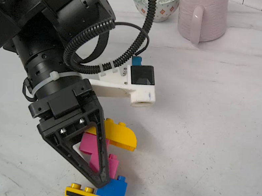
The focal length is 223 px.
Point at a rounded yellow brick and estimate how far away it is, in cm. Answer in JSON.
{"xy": [120, 137], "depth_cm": 26.5}
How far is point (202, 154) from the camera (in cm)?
30.3
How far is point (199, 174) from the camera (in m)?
0.285
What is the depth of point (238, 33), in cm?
47.1
